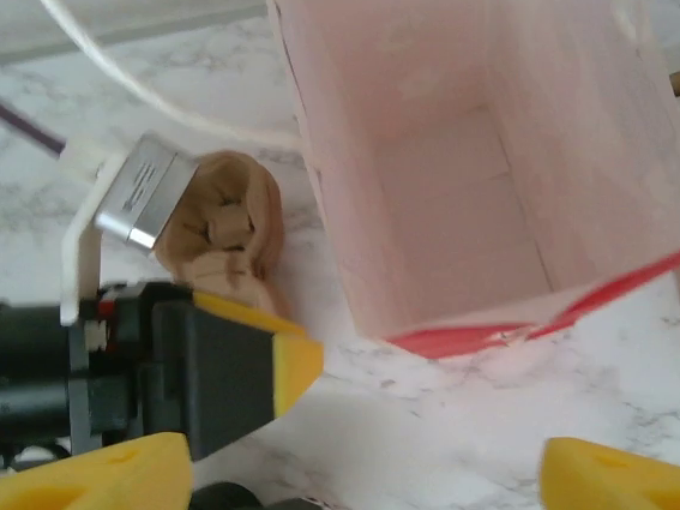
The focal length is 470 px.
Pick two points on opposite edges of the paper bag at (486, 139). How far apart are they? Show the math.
Actual size: about 12.4 cm
Opposite edges: (312, 183), (672, 94)
Apparent size = sqrt((672 - 312)^2 + (183 - 94)^2) = 371 px
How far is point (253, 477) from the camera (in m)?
0.413
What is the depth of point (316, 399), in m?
0.413
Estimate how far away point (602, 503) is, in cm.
7.0
